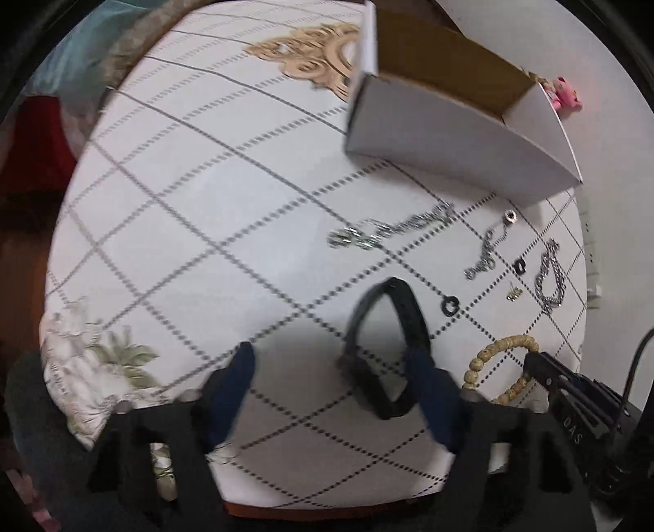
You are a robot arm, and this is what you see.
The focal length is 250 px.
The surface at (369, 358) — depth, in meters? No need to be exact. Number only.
0.14

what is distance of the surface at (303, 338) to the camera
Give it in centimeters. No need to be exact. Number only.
14

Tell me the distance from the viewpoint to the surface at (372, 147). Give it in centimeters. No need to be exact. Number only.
15

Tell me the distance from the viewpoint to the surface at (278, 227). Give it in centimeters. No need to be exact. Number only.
14

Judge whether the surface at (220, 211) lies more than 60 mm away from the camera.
Yes.

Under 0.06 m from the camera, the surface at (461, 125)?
No.

